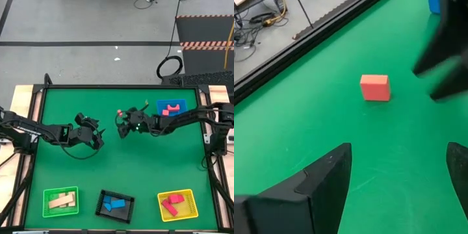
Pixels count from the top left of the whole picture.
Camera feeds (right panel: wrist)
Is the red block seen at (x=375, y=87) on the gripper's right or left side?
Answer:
left
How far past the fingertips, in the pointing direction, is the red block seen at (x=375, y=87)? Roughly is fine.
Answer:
15 cm
